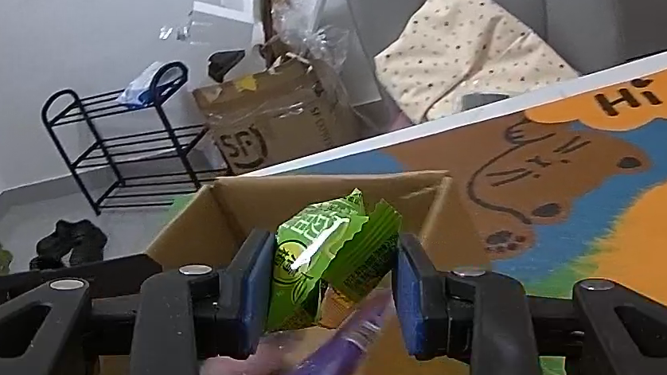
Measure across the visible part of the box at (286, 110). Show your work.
Physical span ~ 44.7 cm
Edge pixels: (211, 135), (342, 93)
Apparent span = sqrt((342 - 211)**2 + (135 - 93)**2) = 138 px
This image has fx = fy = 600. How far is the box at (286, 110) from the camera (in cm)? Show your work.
Distance from the camera = focal length * physical span / apparent span = 600 * 44.7 / 138 = 194.3 cm
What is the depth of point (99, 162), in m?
2.41
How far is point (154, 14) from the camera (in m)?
2.11
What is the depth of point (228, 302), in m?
0.10
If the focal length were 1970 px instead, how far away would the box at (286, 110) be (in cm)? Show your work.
Distance from the camera = focal length * physical span / apparent span = 1970 * 44.7 / 138 = 638.1 cm
